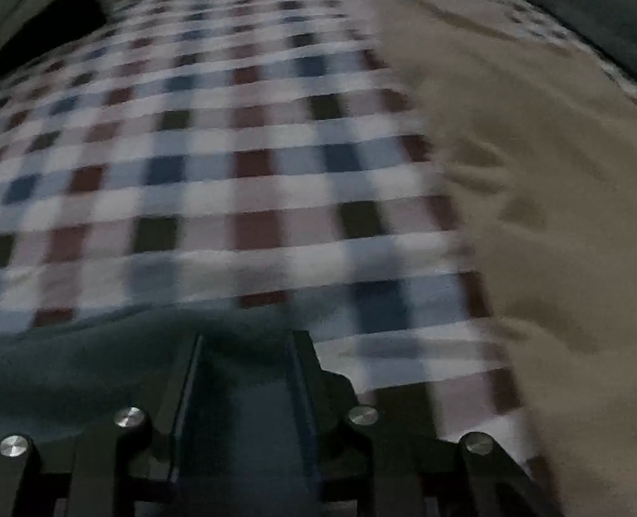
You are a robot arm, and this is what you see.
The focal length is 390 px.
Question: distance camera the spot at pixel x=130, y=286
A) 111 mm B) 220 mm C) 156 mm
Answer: C

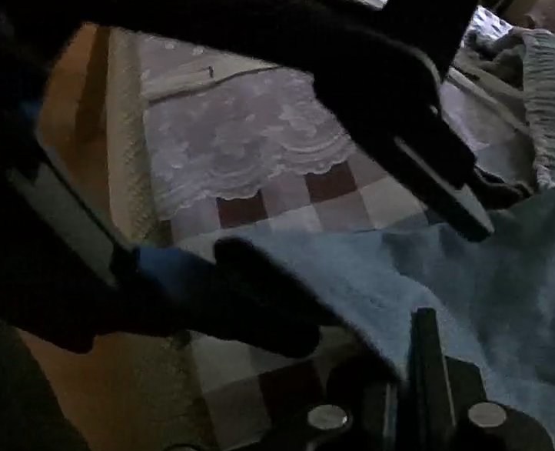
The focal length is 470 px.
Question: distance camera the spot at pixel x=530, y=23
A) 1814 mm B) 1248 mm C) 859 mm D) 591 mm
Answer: C

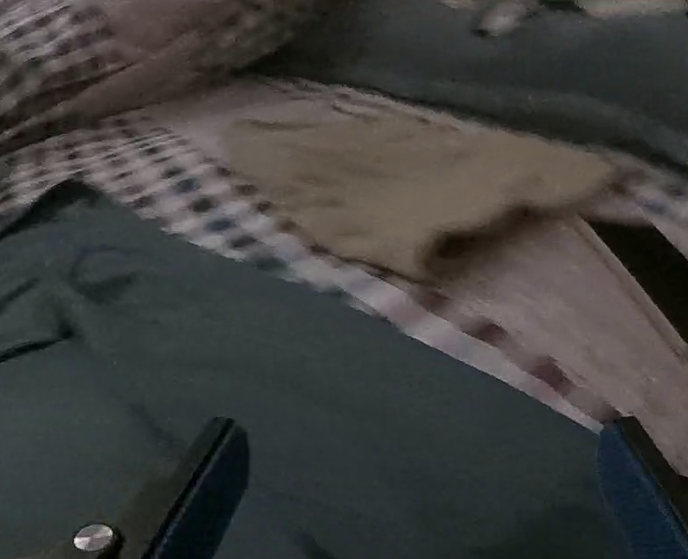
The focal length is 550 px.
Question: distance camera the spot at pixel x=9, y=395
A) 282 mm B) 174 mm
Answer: A

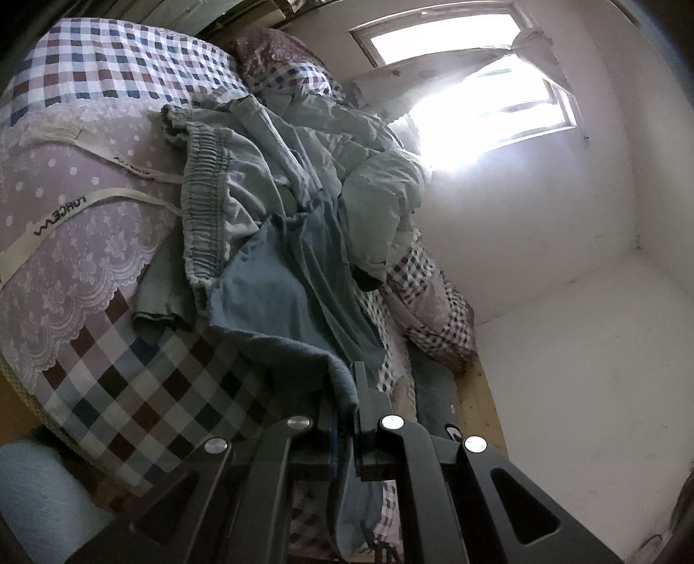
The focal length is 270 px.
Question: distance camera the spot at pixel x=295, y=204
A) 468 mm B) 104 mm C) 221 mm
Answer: A

